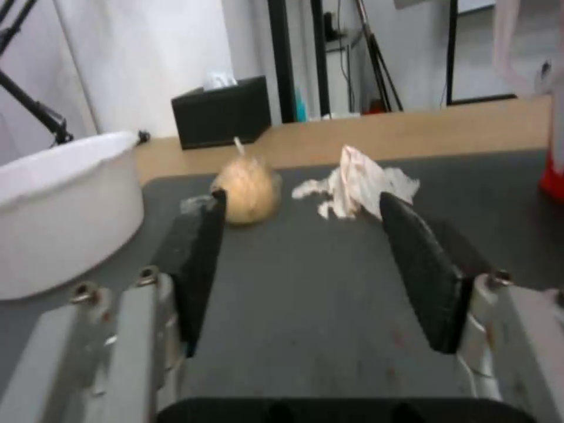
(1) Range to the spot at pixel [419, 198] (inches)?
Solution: About 13.2 in.
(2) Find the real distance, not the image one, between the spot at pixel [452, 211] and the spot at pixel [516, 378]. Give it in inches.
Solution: About 10.6 in.
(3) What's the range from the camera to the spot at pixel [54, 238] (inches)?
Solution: About 12.2 in.
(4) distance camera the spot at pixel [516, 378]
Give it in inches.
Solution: About 2.6 in.
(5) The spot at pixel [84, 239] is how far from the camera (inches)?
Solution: About 12.9 in.
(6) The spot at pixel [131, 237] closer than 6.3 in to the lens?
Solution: No.
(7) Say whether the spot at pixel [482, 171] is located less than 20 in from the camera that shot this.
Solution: Yes.
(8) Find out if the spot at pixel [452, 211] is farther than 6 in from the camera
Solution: Yes.
